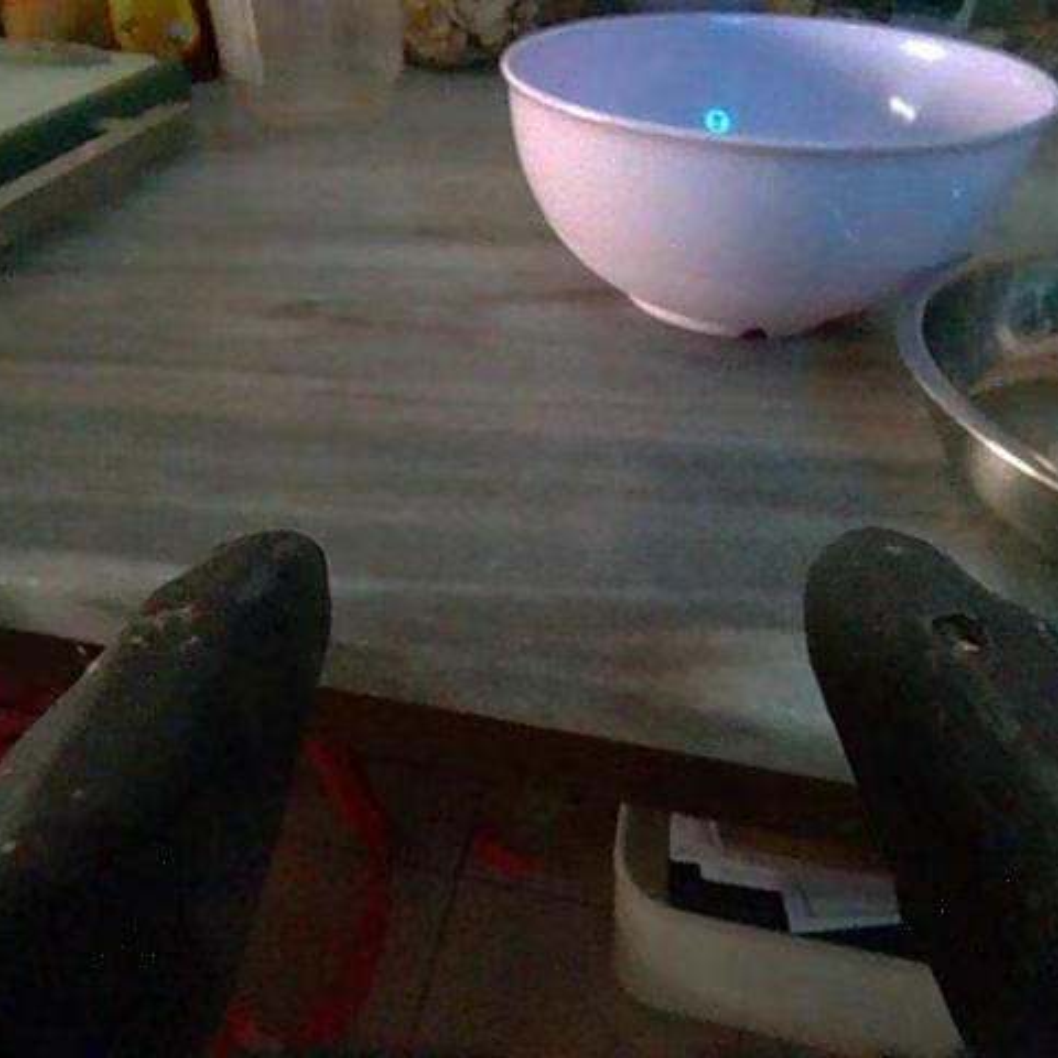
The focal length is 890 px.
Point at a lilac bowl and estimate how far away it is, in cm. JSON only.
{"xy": [774, 155], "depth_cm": 19.4}
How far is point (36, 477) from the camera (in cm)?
21.2
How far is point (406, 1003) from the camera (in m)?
0.78
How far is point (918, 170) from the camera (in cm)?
19.9
